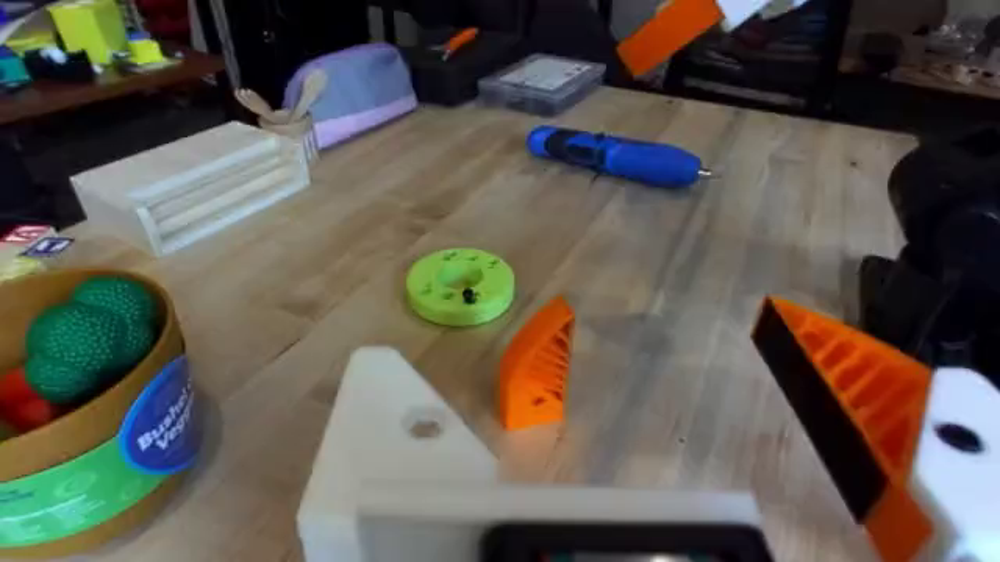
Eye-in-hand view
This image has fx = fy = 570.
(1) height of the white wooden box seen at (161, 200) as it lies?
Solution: 51 mm.
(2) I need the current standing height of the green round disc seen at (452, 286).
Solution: 25 mm.
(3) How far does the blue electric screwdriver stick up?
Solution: 40 mm.
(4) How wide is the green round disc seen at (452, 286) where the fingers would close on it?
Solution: 87 mm.
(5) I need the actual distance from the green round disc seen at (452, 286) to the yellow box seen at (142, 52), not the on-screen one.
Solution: 1323 mm.
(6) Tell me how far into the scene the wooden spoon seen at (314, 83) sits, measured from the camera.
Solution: 646 mm.
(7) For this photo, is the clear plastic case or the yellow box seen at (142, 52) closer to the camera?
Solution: The clear plastic case.
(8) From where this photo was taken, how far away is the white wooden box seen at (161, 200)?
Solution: 520 mm.
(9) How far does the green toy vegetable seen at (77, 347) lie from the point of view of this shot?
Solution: 281 mm.
